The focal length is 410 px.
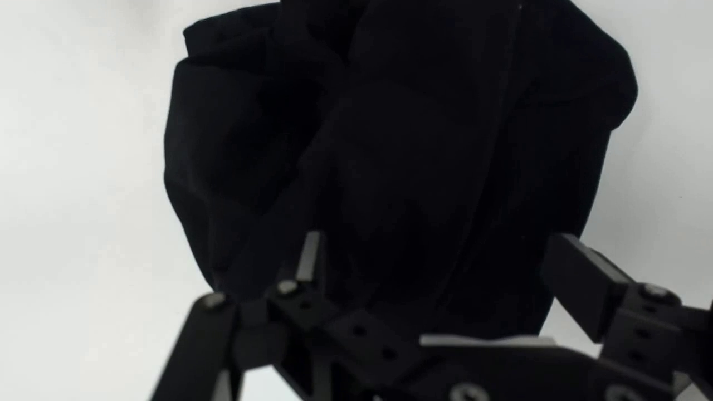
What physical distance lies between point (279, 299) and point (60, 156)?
1.233 feet

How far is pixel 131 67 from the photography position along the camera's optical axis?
0.335 meters

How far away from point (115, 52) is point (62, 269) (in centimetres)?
24.1

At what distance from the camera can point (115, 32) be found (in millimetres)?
328

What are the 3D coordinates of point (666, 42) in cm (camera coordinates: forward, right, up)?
(23.3, 17.6, 9.0)

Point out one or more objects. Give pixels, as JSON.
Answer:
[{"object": "black t-shirt", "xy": [418, 145]}]

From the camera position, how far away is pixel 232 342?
9.8cm

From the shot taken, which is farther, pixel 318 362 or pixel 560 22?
pixel 560 22

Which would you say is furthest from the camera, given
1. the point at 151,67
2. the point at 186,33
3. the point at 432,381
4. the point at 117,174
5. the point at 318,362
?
the point at 117,174

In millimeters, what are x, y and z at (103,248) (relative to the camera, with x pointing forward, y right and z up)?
(404, -249, -47)

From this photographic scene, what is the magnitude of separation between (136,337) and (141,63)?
11.01 inches

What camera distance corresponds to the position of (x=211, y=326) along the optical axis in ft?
0.327

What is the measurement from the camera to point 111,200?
1.256ft

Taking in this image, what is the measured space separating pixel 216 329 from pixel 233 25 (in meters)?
0.232

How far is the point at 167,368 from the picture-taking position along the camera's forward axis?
0.285 feet

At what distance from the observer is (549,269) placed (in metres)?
0.160

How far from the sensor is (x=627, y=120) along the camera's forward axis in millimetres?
250

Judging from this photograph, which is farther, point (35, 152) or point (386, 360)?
point (35, 152)
